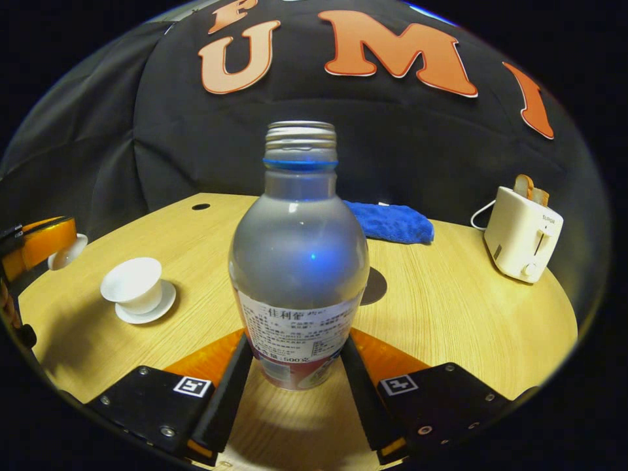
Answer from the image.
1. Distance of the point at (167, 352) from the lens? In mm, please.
Approximately 144mm
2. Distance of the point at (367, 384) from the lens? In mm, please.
Approximately 71mm
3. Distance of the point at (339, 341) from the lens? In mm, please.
Approximately 99mm
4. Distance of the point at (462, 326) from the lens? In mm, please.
Approximately 192mm
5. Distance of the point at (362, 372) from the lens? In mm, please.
Approximately 82mm
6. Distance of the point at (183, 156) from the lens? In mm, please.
Approximately 561mm
